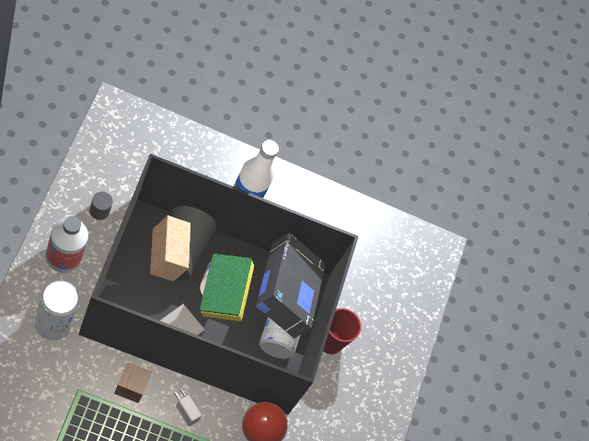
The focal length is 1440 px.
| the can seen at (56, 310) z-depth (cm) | 243 |
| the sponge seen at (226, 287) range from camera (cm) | 250 |
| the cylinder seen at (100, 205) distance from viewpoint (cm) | 262 |
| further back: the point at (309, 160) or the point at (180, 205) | point at (309, 160) |
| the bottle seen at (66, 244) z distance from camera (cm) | 250 |
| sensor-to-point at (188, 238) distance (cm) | 254 |
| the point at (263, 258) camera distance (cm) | 270 |
